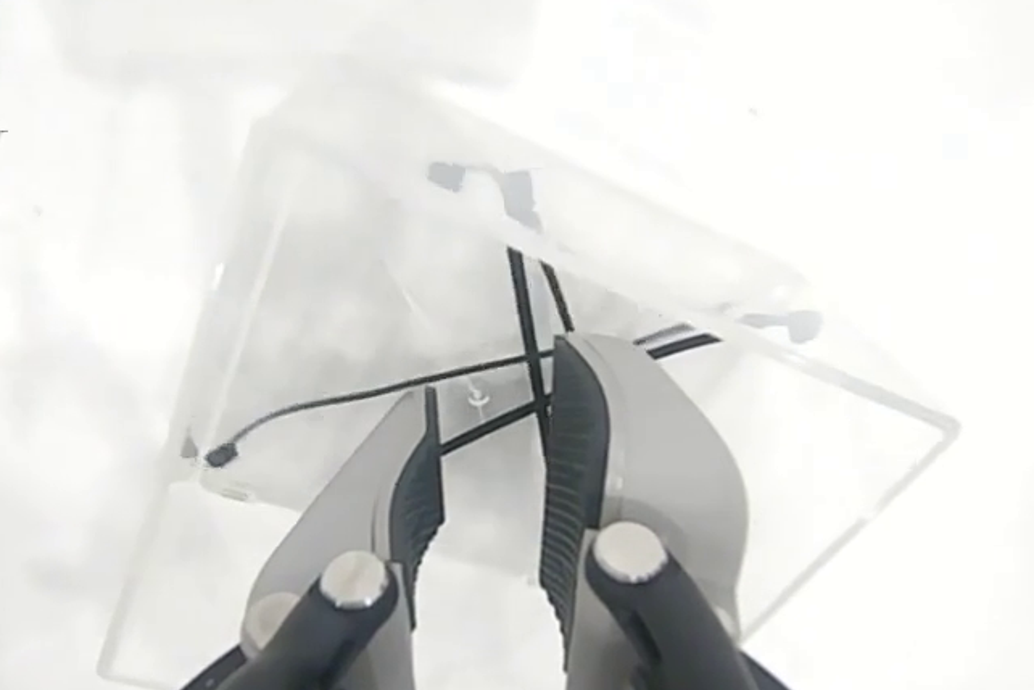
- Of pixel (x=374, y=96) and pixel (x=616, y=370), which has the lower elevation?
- Pixel (x=374, y=96).
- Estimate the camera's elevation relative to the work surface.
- 11.4 cm.
